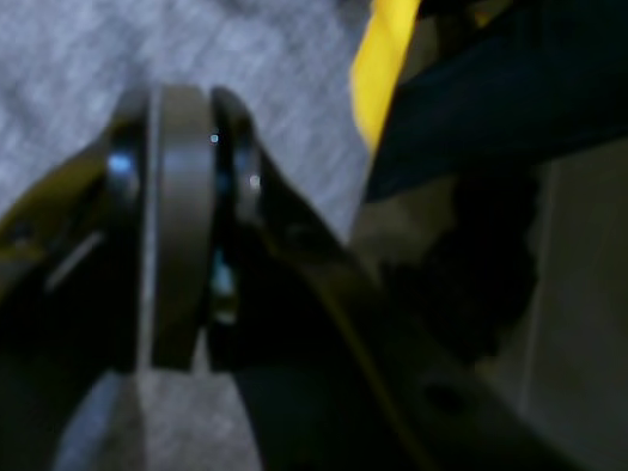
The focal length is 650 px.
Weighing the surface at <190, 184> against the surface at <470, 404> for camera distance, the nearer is the surface at <470, 404>.
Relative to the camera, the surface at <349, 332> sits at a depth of 72 millimetres.
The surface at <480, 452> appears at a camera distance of 62 millimetres.
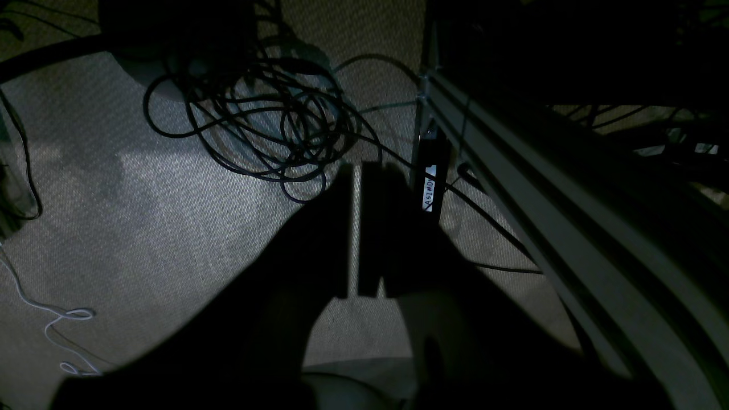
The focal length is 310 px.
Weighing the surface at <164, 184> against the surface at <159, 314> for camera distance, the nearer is the surface at <164, 184>.
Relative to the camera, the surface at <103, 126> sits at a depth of 678 millimetres.
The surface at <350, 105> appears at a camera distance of 671 millimetres.
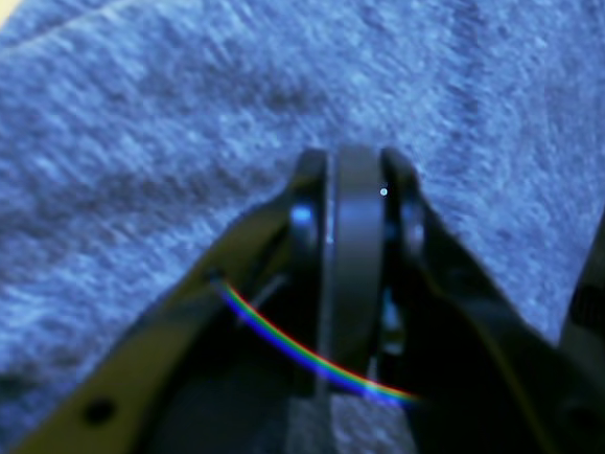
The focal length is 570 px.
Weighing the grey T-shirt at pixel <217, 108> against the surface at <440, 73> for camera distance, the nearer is the grey T-shirt at pixel <217, 108>.
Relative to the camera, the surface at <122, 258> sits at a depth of 127 millimetres.
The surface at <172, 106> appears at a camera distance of 130 millimetres.
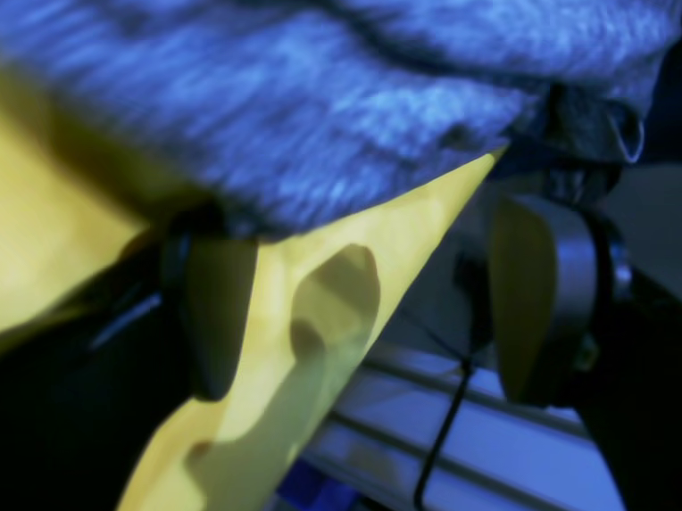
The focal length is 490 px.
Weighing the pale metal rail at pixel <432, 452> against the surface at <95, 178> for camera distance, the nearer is the surface at <95, 178>.
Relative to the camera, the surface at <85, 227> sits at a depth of 93 millimetres.
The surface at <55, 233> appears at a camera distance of 90 millimetres.
